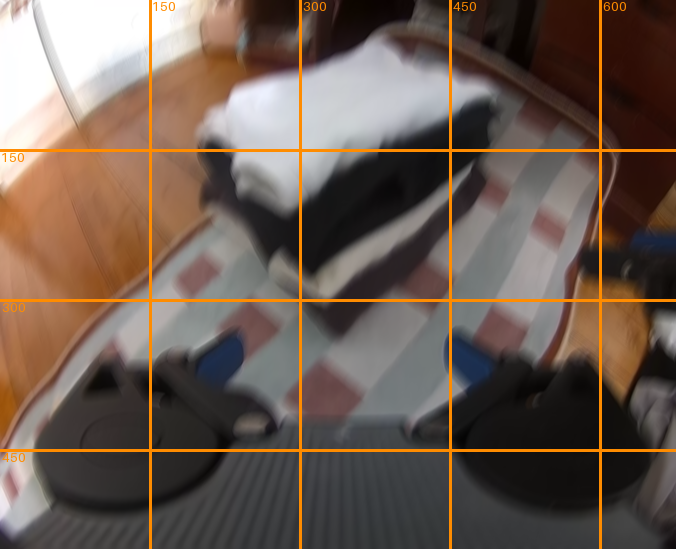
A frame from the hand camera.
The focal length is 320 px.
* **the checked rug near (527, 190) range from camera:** 47.7 centimeters
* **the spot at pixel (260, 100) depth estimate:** 32.0 centimeters
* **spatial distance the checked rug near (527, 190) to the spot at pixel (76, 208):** 98.4 centimeters
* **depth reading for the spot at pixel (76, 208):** 56.1 centimeters
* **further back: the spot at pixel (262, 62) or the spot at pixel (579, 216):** the spot at pixel (262, 62)
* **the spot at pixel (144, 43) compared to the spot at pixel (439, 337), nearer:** the spot at pixel (439, 337)
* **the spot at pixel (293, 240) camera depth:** 26.7 centimeters
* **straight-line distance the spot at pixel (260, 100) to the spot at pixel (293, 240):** 18.6 centimeters
